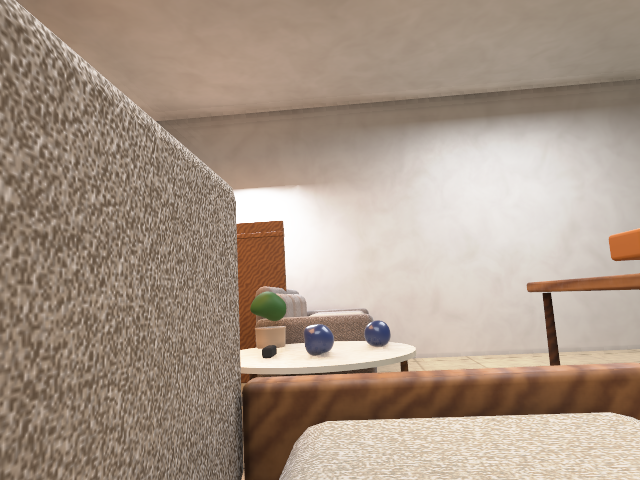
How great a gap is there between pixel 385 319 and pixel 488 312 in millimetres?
1206

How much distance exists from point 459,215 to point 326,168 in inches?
68.35

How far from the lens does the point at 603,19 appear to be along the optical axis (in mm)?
4181

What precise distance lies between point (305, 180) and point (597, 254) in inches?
140.91

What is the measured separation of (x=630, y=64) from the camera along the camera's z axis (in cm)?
507.2

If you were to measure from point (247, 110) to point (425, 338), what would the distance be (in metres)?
3.60

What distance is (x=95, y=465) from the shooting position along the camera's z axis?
29.3 cm

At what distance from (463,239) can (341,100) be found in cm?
228.3

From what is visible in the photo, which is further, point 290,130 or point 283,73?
point 290,130

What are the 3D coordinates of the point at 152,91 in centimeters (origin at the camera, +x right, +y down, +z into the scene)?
(-191.4, -169.7, 511.0)

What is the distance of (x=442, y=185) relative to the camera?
5.50m

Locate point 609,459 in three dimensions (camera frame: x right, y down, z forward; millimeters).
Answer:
(255, 194, 394)

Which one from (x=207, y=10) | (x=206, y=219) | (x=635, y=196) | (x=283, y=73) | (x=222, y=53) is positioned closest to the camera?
(x=206, y=219)

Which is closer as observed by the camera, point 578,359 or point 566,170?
point 578,359

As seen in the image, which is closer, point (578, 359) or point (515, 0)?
point (515, 0)

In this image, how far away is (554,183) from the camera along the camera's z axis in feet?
17.66

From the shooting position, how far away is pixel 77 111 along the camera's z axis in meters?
0.30

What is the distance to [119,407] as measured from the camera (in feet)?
1.07

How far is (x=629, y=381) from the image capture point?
1.954 ft

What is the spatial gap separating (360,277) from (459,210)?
1454mm

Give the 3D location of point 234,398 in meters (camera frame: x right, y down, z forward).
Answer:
(-0.117, 0.217, 0.613)

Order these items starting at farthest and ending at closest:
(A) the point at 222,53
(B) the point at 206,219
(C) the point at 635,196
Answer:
(C) the point at 635,196 > (A) the point at 222,53 > (B) the point at 206,219

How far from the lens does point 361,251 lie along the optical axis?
5.48m
